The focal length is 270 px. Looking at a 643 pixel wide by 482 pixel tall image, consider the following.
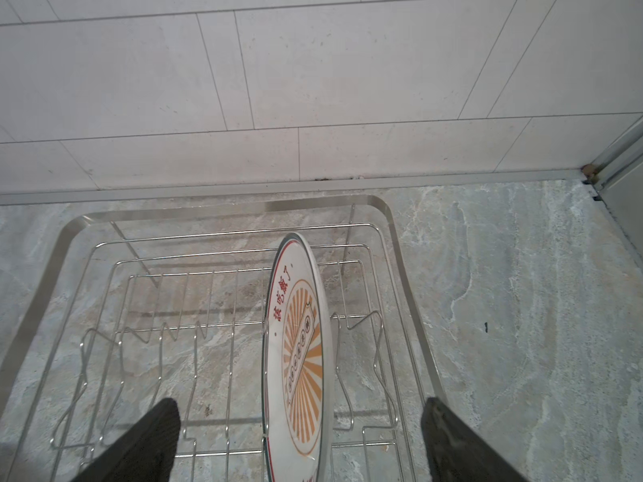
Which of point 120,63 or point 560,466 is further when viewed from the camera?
point 120,63

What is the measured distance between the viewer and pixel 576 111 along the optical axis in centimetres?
40.2

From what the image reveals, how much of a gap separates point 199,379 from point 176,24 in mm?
343

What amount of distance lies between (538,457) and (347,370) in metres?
0.183

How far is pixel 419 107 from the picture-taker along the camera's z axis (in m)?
0.375

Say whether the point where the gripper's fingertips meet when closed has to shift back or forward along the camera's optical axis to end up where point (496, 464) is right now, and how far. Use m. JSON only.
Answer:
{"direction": "back", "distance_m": 0.025}

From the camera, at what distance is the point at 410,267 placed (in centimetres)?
35.4

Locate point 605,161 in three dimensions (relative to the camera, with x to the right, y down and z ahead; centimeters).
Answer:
(41.7, -10.8, 46.2)

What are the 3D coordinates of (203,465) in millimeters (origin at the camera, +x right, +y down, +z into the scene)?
(-112, 199, 233)

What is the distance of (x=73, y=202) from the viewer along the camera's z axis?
0.383m

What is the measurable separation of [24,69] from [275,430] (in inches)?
17.67

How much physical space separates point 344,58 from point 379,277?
239mm

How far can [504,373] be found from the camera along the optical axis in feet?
0.973

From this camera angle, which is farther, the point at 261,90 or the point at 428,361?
the point at 261,90

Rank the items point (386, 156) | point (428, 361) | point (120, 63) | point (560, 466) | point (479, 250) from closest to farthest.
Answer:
point (428, 361)
point (560, 466)
point (120, 63)
point (479, 250)
point (386, 156)

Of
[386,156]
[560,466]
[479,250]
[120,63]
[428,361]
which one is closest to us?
[428,361]

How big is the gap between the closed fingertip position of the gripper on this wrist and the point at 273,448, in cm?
17.7

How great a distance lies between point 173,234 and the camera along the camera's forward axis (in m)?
0.362

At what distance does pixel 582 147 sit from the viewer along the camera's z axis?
1.479ft

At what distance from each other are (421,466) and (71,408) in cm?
35.3

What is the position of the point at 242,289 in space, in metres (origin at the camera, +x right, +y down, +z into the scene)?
(-0.101, 0.058, 0.326)

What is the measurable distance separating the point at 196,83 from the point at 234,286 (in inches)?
9.08

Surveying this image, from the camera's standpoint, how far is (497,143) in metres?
0.432

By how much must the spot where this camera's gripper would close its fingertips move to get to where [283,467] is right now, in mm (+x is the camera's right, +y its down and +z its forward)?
(-18, 104, 103)

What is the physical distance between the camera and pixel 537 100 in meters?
0.384

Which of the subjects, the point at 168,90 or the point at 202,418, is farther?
the point at 168,90

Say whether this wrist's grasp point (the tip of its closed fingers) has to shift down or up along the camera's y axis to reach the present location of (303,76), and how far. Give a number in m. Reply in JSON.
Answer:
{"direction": "up", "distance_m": 0.234}
